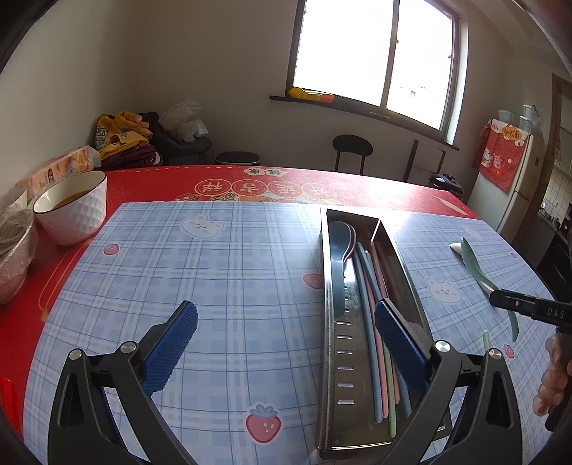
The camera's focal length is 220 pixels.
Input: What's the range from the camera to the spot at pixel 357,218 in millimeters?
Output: 300 mm
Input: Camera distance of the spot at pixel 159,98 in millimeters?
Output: 888 mm
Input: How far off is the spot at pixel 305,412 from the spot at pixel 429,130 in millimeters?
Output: 1940 mm
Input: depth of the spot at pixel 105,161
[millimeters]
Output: 504 mm
